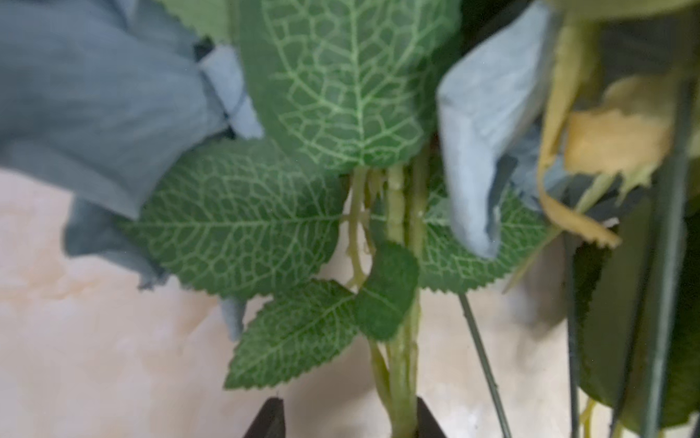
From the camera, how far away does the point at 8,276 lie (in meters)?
0.089

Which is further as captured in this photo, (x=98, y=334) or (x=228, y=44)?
(x=98, y=334)

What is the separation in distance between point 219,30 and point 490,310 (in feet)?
0.343

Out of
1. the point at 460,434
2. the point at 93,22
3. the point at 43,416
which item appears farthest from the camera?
the point at 460,434

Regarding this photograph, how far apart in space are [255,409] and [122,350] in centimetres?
3.9

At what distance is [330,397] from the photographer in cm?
10.4

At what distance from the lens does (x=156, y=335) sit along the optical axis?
0.314 feet

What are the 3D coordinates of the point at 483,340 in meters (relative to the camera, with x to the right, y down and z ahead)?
(0.043, 0.037, 0.114)

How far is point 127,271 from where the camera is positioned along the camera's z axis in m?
0.095

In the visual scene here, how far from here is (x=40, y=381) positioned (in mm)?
90

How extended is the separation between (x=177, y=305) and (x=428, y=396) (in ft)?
0.260

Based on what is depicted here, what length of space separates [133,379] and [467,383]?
0.098 meters

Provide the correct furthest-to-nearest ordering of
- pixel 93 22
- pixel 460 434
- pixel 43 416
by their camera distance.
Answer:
pixel 460 434, pixel 43 416, pixel 93 22

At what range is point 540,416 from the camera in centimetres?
11.7

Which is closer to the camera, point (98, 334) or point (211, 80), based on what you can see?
point (211, 80)

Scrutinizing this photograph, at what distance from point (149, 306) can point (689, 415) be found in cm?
13.0

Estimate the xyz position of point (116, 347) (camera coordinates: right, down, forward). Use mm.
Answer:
(-63, 32, 94)

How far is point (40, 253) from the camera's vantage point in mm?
91

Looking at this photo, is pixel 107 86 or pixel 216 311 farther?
pixel 216 311

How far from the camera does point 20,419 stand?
89 millimetres

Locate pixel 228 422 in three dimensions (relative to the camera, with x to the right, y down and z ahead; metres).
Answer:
(-0.034, 0.054, 0.099)

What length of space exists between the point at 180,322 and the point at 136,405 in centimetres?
2.3

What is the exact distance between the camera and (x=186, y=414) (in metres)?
0.097
